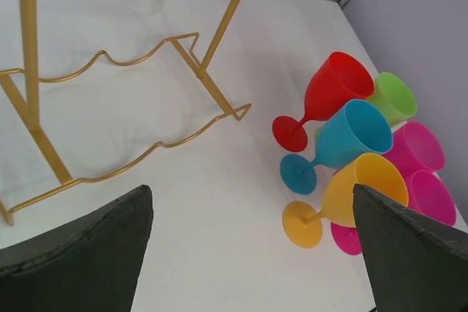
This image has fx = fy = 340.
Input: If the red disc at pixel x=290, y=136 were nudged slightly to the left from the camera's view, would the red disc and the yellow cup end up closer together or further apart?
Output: further apart
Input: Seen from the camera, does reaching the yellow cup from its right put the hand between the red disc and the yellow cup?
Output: no
